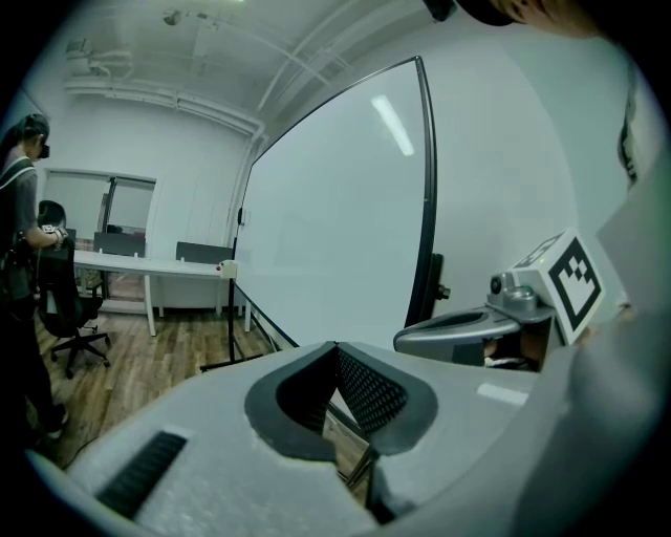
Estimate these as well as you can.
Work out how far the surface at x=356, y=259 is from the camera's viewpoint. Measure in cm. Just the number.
33.2
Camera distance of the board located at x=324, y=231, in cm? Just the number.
40.5
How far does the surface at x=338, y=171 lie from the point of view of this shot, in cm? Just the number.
38.8
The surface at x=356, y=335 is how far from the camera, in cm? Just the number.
31.7
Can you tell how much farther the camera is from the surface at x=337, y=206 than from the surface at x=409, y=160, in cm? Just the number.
12.1
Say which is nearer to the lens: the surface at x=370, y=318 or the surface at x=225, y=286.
surface at x=370, y=318
